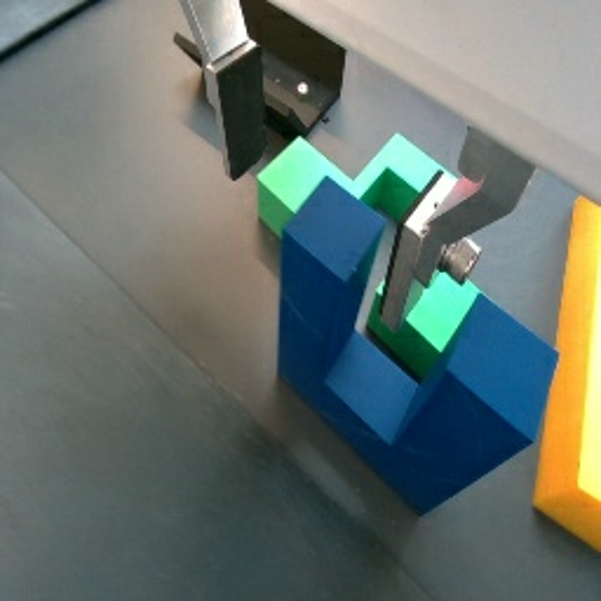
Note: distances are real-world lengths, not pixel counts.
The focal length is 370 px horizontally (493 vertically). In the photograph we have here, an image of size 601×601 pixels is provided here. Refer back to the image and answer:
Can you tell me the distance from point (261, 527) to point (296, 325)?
6.7 cm

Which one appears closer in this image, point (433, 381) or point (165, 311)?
point (433, 381)

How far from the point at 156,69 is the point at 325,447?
304mm

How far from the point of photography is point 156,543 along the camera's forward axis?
125mm

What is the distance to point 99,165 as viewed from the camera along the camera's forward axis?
0.955 ft

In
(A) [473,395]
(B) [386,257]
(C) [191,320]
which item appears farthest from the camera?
(B) [386,257]

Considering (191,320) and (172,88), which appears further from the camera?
(172,88)

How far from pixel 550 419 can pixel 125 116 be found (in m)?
0.360

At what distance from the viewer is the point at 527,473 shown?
207 mm

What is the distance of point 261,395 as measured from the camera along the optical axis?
21.9 centimetres

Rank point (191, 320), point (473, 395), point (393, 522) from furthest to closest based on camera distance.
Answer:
point (191, 320)
point (393, 522)
point (473, 395)

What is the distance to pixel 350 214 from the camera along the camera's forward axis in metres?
0.146

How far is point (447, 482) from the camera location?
15.7 cm

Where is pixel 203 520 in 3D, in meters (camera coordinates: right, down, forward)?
(-0.035, 0.064, 0.140)

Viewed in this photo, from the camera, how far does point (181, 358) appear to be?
8.32 inches

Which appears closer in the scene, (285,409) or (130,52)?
(285,409)

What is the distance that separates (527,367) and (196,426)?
0.140 m

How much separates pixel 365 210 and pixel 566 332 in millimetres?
175

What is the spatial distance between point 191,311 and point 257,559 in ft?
0.437

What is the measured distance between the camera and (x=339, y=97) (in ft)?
1.102

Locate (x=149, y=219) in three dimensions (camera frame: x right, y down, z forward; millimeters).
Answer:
(-107, -45, 271)

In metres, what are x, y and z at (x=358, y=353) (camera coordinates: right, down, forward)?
(0.034, 0.021, 0.194)

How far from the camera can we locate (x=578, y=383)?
20.0 centimetres
